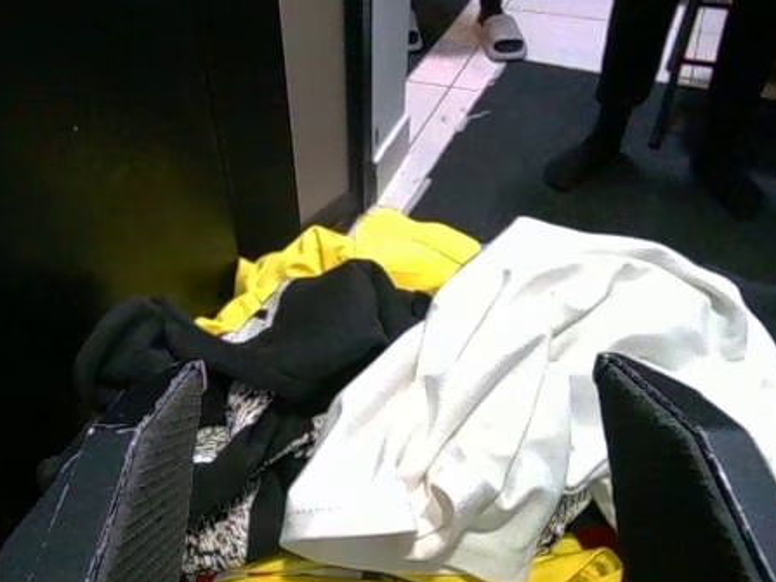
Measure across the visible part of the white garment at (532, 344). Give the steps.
True size: about 12.8 cm
Opposite edges: (515, 221), (555, 511)
Size in the image = sqrt((555 - 515)^2 + (511 - 221)^2) = 293 px
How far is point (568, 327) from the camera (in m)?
0.289
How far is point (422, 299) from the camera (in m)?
0.344
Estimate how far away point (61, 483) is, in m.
0.080
